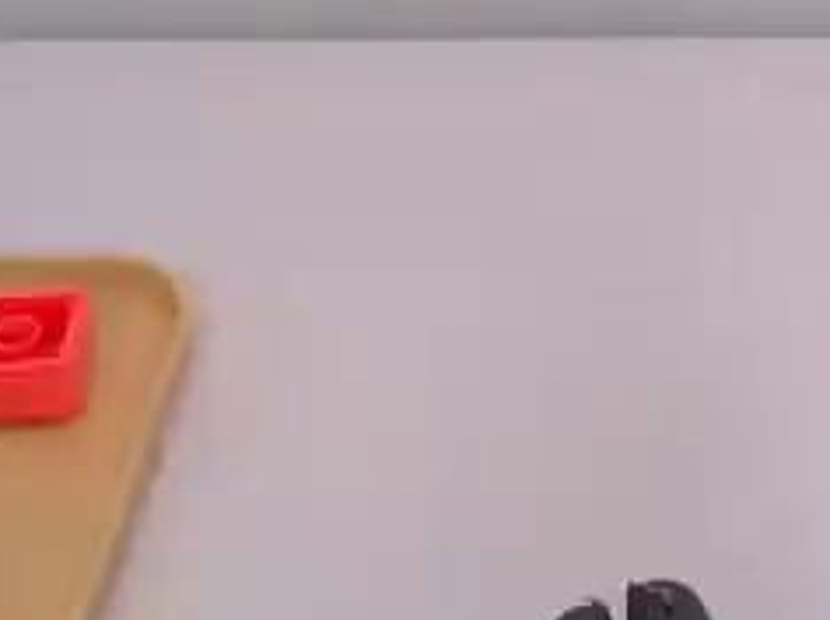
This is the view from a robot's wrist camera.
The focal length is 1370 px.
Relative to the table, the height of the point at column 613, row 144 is 0 cm.
